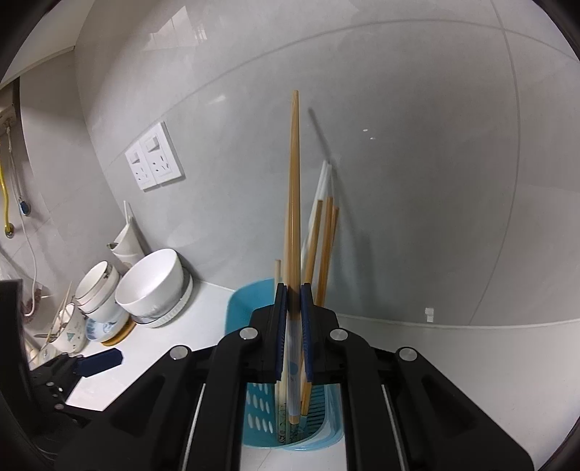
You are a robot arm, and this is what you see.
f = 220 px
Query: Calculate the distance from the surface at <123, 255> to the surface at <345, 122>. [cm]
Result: 59.0 cm.
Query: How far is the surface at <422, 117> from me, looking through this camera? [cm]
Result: 13.0 cm.
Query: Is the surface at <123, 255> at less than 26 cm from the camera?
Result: No.
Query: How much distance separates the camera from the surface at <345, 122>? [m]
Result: 0.160 m.
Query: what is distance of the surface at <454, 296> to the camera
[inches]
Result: 8.1 in.
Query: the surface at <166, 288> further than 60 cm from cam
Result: No.
